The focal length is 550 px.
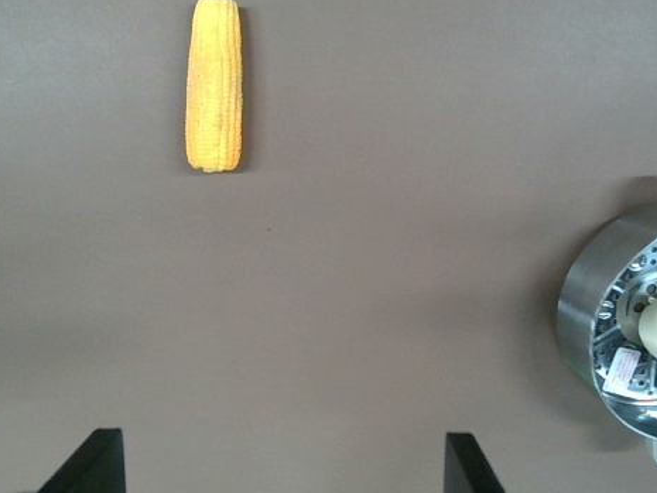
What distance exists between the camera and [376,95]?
534 millimetres

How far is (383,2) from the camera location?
513 mm

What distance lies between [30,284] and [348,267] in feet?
1.10

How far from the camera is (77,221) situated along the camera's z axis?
0.55 meters

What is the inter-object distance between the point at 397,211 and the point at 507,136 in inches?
5.24

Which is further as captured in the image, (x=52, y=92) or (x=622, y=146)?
(x=622, y=146)

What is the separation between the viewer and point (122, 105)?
0.53m

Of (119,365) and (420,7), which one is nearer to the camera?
(420,7)

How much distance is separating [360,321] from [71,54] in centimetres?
39.2

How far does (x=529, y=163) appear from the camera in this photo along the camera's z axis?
0.56m

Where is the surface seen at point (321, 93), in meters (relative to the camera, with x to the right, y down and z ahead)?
(-0.007, -0.148, 0.532)

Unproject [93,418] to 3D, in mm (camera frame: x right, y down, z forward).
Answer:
(-264, 194, 610)

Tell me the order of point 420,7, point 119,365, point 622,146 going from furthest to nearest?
point 119,365 → point 622,146 → point 420,7

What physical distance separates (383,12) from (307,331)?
0.33 metres

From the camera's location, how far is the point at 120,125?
1.746 feet

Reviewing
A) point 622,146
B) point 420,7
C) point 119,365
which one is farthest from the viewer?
point 119,365

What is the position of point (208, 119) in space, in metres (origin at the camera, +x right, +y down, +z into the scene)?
(-0.107, -0.114, 0.488)

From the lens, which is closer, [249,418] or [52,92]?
[52,92]

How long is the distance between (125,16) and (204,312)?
302 millimetres

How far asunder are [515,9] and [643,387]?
437 mm

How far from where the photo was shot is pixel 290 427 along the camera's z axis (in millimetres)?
622

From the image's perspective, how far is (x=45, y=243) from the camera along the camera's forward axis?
21.98 inches

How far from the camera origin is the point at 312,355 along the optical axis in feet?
1.97
